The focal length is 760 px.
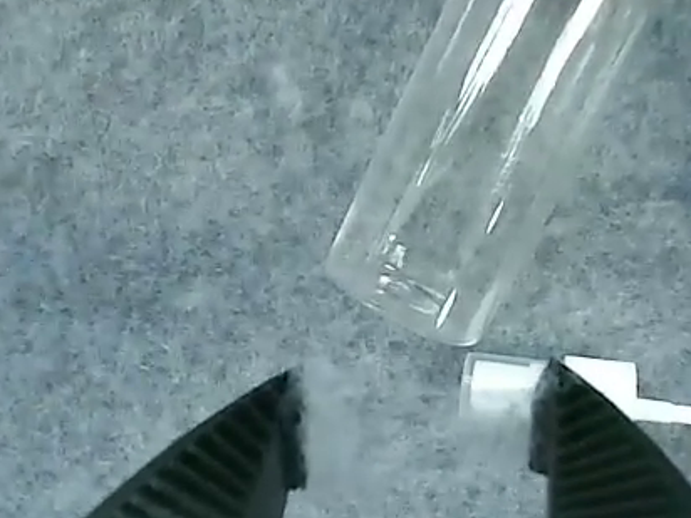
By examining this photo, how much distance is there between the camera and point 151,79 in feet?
0.667

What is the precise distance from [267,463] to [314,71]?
0.114 m

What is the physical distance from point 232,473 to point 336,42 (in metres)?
0.122

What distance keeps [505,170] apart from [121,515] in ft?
0.426

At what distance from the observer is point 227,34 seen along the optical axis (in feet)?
0.648

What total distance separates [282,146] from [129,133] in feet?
0.141

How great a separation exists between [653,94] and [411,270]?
0.236 feet

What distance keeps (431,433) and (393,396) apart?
1.5 cm

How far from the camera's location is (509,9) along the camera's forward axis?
0.604 feet

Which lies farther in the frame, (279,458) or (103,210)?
(103,210)

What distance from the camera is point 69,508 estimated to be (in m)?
0.233

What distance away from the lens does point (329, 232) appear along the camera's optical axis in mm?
202

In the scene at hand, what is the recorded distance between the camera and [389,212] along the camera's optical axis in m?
0.198

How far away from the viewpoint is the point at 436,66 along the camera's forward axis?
19.0 cm

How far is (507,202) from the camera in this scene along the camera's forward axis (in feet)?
0.631

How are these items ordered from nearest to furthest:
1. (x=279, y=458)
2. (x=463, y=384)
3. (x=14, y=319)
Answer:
1. (x=279, y=458)
2. (x=463, y=384)
3. (x=14, y=319)

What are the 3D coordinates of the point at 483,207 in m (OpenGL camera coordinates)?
(0.035, 0.013, -0.194)

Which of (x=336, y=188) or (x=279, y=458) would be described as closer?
(x=279, y=458)

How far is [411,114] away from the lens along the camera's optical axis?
193 mm

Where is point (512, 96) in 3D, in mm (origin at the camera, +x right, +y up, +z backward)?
(41, 40, -188)

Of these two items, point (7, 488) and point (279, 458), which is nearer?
point (279, 458)

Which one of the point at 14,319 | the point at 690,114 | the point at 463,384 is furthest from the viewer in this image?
the point at 14,319

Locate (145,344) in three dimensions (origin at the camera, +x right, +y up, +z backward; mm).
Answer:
(-58, -25, -217)
